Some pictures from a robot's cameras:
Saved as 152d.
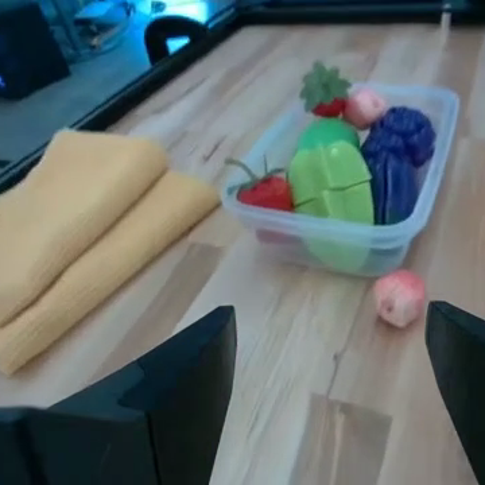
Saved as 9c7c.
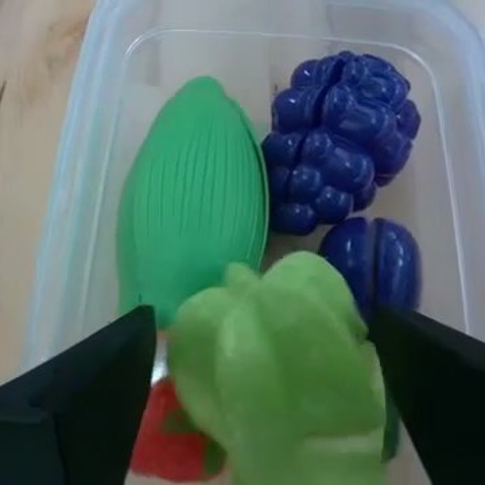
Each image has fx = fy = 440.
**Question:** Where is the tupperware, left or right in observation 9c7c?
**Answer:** Left

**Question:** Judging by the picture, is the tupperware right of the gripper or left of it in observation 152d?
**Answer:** Right

